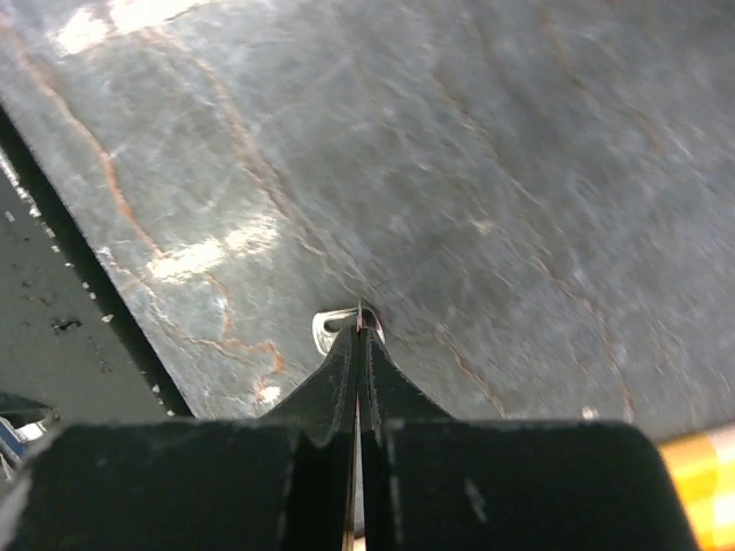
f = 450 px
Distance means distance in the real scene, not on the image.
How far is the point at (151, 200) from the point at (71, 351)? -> 6.5 cm
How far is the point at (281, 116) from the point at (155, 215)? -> 5.1 cm
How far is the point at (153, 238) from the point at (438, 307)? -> 9.9 cm
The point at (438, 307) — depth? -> 16.0 cm
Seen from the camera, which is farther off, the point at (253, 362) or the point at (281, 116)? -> The point at (253, 362)
